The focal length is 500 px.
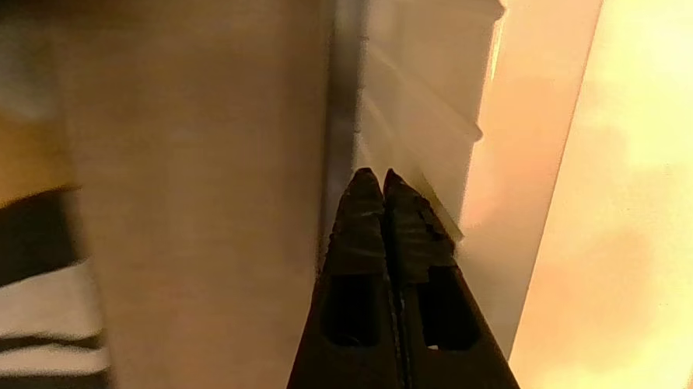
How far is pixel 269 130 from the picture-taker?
1.613 ft

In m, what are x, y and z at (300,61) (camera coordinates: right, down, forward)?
(-0.043, -0.123, 0.471)

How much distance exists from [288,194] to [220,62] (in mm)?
146

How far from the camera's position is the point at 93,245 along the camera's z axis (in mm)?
510

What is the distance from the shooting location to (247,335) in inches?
23.05

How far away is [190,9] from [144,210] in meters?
0.201

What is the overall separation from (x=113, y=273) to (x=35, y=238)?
0.273 feet

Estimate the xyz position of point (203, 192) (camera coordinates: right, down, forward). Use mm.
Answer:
(-146, -1, 507)

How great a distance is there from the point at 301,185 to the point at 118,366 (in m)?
0.312

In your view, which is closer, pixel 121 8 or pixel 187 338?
pixel 121 8

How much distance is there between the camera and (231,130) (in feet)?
1.594

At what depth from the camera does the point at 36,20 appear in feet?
1.401

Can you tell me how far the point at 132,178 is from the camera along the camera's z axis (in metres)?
0.489

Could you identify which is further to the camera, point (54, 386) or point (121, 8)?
point (54, 386)

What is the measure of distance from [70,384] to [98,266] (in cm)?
17.3

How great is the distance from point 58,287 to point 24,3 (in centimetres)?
28.2

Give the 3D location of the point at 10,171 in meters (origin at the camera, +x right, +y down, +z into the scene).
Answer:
(-0.321, -0.022, 0.468)

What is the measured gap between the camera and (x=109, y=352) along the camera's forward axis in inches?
22.26

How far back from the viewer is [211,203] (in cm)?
51.3

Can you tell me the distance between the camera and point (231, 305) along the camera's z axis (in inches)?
22.26
